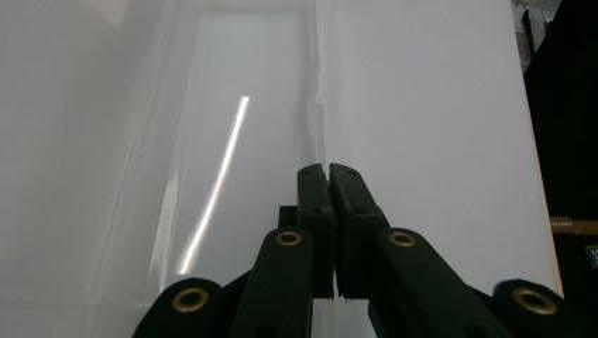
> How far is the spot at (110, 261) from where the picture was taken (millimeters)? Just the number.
114
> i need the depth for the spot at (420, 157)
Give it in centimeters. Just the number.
15
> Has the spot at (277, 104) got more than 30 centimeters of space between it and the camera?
no
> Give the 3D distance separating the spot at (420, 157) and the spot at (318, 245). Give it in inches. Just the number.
4
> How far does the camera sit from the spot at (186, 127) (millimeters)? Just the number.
152
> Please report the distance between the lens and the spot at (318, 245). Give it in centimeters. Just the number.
8
